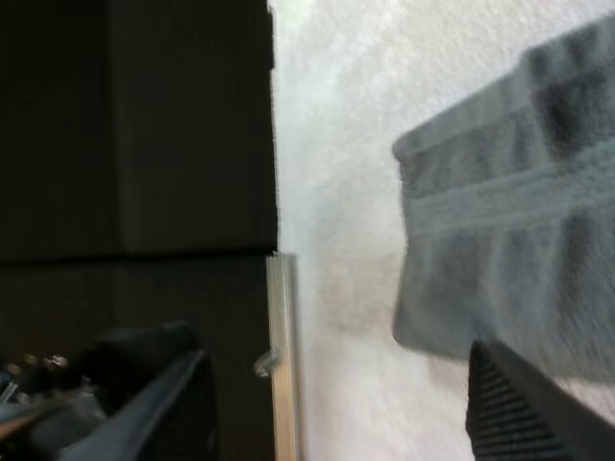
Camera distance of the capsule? capsule not visible
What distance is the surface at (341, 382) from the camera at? 534 mm
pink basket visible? no
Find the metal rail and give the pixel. (282, 356)
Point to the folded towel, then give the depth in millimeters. (500, 241), 305 mm
